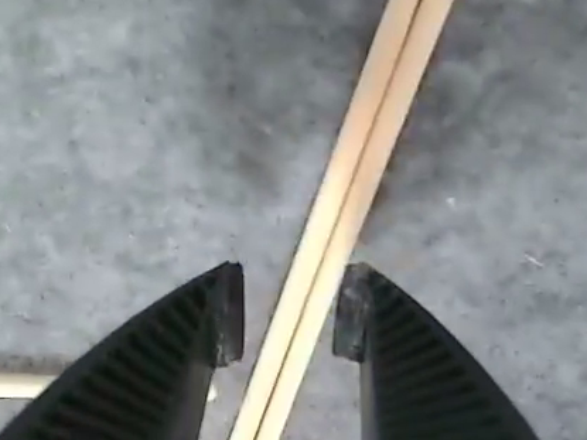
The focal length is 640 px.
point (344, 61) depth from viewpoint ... 12.6 cm
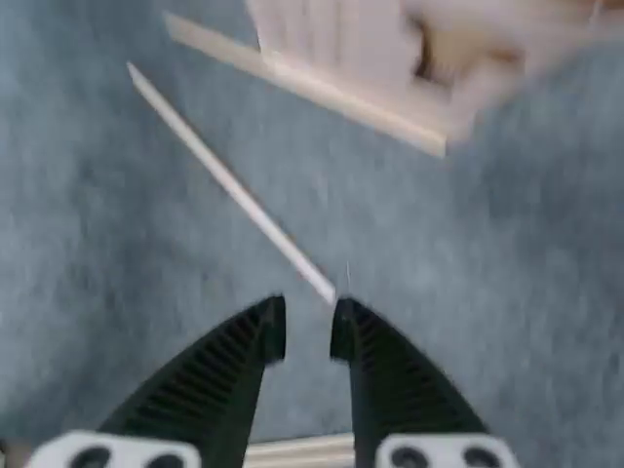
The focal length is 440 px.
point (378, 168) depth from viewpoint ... 27.7 cm
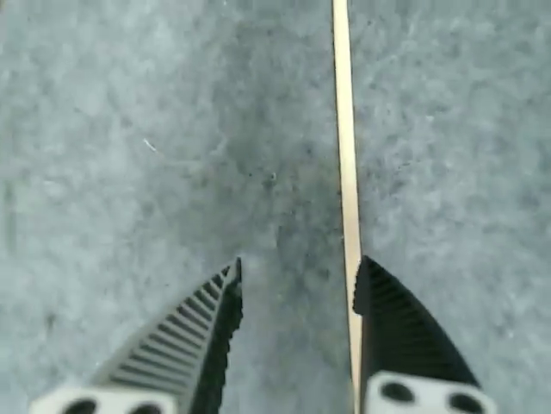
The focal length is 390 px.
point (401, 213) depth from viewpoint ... 14.8 cm
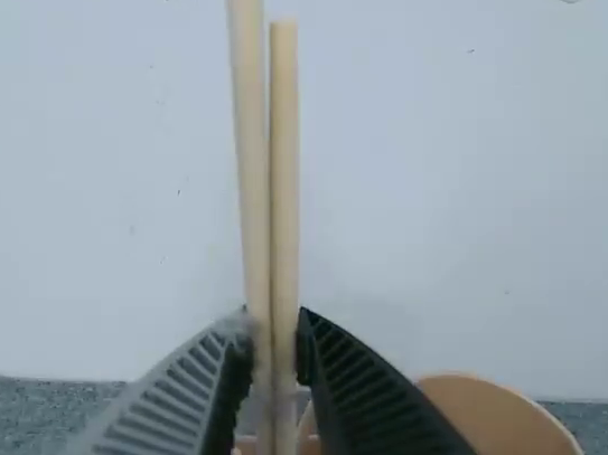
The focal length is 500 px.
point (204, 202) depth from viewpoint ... 32.0 cm
